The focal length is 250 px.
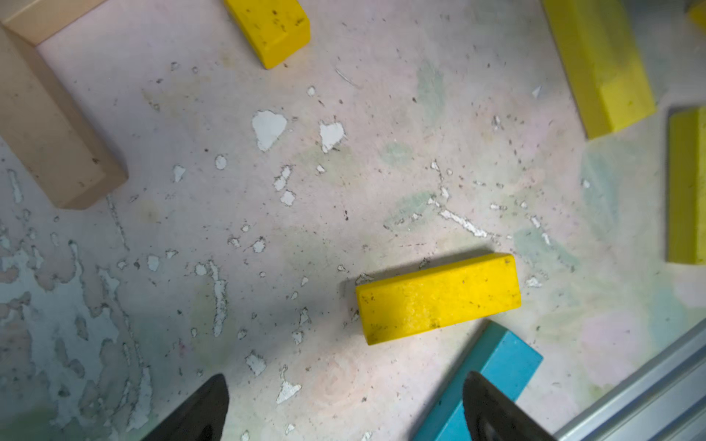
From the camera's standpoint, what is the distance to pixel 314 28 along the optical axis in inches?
5.34

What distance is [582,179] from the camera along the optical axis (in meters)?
0.15

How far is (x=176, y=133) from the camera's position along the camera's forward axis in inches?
5.14

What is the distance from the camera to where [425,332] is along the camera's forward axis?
14.9 centimetres

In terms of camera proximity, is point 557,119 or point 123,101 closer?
point 123,101

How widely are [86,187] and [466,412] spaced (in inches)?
7.31

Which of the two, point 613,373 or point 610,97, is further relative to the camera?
point 613,373

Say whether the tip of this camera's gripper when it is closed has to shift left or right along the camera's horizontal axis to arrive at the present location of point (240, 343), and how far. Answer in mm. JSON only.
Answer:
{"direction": "left", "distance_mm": 58}

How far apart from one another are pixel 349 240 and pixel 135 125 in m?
0.13

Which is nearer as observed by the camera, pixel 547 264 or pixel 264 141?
pixel 264 141

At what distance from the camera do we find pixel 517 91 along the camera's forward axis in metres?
0.15

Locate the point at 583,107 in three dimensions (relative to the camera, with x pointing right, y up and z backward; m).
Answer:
(0.144, 0.073, -0.150)

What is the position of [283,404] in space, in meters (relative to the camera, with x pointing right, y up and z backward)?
(-0.035, -0.090, -0.142)

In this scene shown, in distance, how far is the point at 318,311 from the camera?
5.59 inches

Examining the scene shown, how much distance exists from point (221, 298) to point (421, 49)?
17.3 centimetres

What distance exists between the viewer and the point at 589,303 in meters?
0.16

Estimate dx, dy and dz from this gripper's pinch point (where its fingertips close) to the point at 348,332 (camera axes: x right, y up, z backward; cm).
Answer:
(0.2, -0.2, -4.9)

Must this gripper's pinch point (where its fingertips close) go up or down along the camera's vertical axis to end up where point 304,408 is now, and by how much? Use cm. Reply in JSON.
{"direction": "down", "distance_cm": 4.2}

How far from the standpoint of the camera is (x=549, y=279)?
156 millimetres

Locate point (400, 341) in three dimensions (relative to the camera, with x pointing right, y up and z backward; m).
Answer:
(0.033, -0.059, -0.148)

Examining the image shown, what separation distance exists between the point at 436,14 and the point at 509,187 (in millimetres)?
103

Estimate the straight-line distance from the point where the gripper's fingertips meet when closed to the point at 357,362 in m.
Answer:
0.05

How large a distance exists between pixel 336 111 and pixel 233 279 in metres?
0.10

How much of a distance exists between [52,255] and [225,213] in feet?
0.29

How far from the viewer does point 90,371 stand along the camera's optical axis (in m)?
0.13
